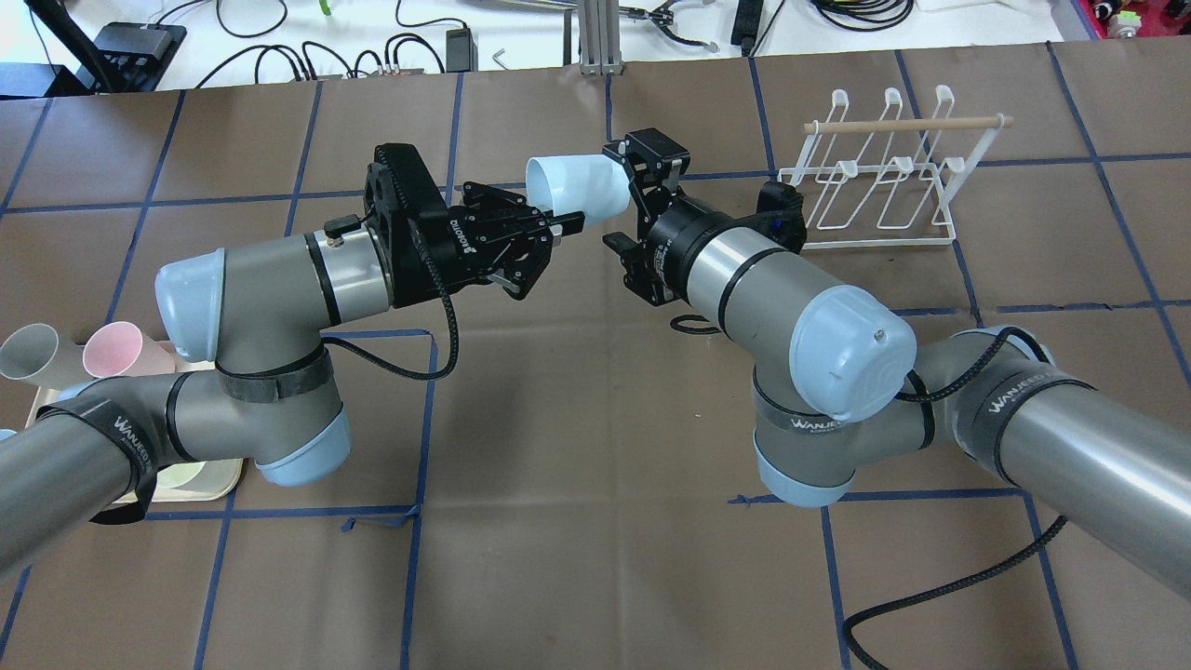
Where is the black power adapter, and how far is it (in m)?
(461, 58), 1.189 m
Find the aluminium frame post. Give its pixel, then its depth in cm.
(600, 56), 103.7 cm
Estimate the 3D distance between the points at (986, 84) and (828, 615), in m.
0.846
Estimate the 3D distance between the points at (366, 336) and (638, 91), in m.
0.573
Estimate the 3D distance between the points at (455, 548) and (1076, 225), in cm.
94.1
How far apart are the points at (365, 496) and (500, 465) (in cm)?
17.0
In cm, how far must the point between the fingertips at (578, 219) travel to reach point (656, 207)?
9.0
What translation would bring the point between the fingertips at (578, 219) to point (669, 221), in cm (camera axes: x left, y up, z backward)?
-7.4, -1.9, 9.4
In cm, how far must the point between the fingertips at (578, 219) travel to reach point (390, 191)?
19.1
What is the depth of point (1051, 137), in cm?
97.5
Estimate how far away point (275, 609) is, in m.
0.760
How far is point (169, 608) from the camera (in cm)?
76.7
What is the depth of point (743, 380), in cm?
84.0
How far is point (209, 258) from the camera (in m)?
0.465
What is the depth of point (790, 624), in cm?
72.2
